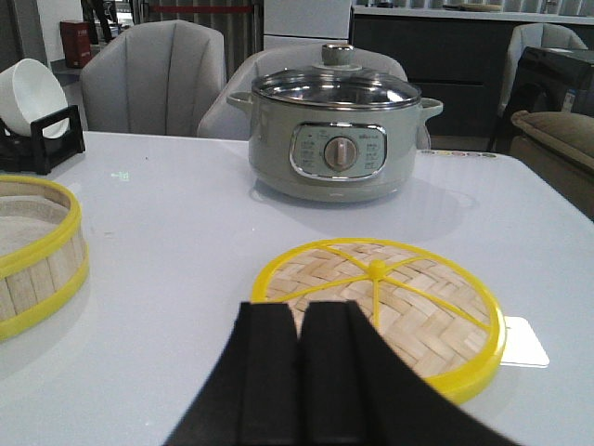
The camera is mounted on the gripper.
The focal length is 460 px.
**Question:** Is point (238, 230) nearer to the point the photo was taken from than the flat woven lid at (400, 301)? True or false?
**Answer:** false

